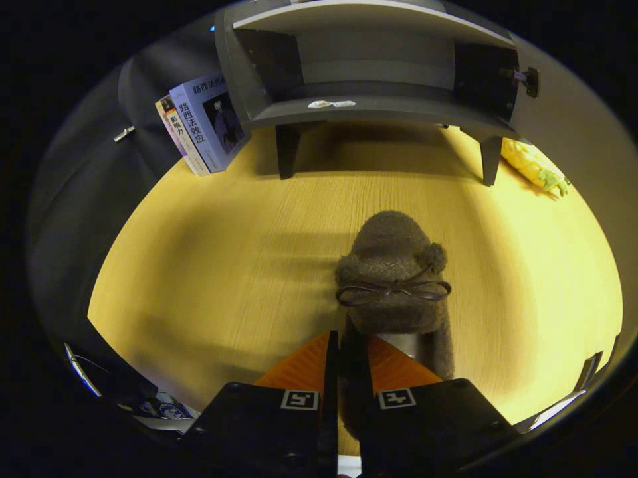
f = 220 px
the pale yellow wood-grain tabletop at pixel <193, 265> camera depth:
0.26 metres
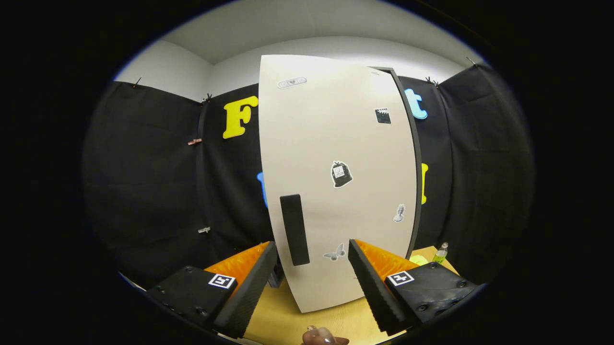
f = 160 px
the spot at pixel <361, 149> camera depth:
0.29 metres
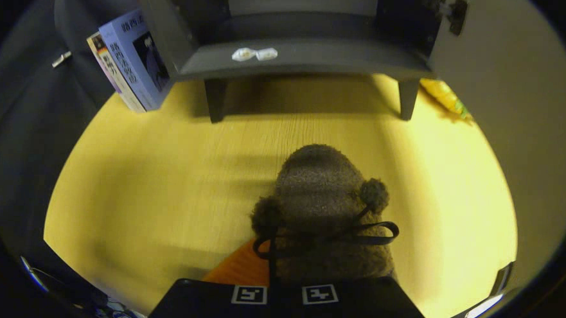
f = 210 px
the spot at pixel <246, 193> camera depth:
0.26 metres
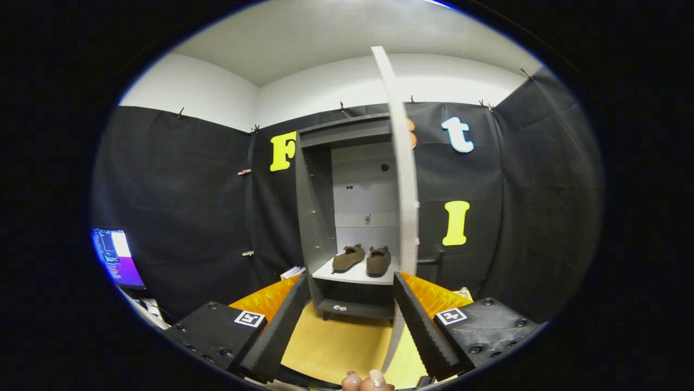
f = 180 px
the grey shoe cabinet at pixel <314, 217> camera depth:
0.69 metres
